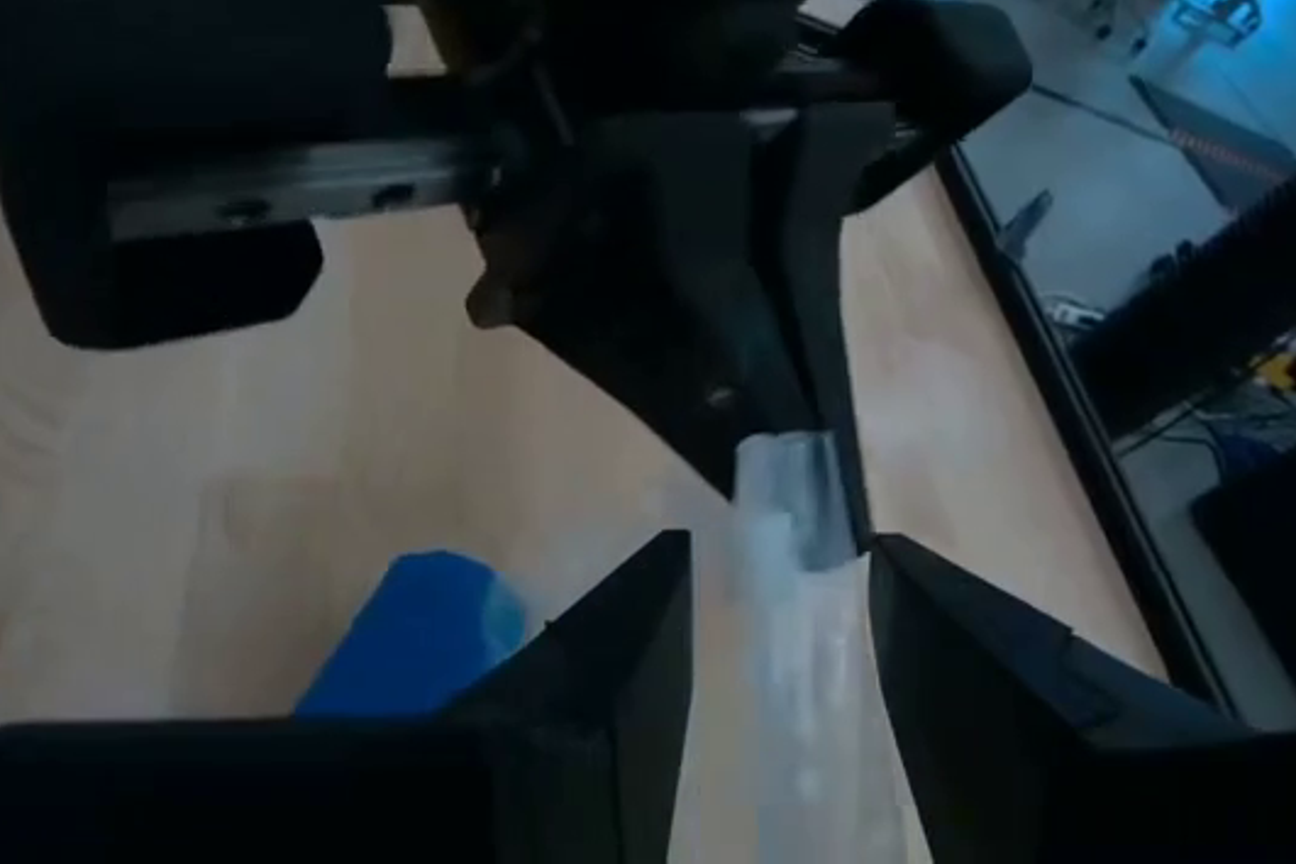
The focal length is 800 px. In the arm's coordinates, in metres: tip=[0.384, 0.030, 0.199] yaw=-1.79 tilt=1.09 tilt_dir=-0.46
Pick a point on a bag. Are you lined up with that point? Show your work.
Bag: pixel (779, 560)
Spot straight below the gripper: (481, 844)
Gap right in the image ≈ 0.009 m
Gap up in the image ≈ 0.011 m
Image right, in the arm's axes = (cos(yaw), sin(yaw)) = (cos(-1.79), sin(-1.79)) = (-0.217, -0.976)
Image up, in the arm's axes = (-sin(yaw), cos(yaw)) = (0.976, -0.217)
Move = gap right × image right + gap up × image up = 0.009 × (-0.217, -0.976) + 0.011 × (0.976, -0.217) = (0.009, -0.011) m
New position = tip + move = (0.384, 0.030) + (0.009, -0.011) = (0.393, 0.019) m
Distance to move = √(0.009² + (-0.011)²) = 0.014 m
Lined up (within 0.02 m)? 0.014 < 0.02, so yes
